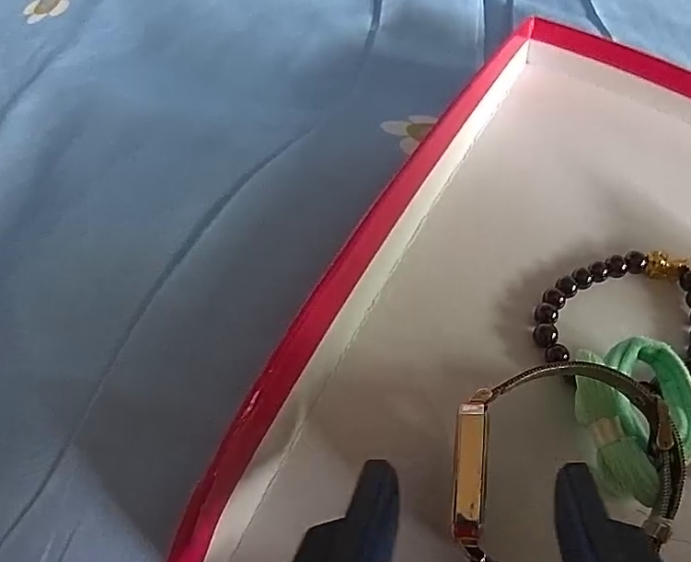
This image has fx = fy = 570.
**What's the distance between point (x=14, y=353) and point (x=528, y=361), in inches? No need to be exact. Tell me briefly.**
Straight line: 7 in.

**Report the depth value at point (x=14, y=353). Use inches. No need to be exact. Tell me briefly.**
I'd say 7 in.

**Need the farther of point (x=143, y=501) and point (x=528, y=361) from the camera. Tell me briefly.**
Looks like point (x=528, y=361).

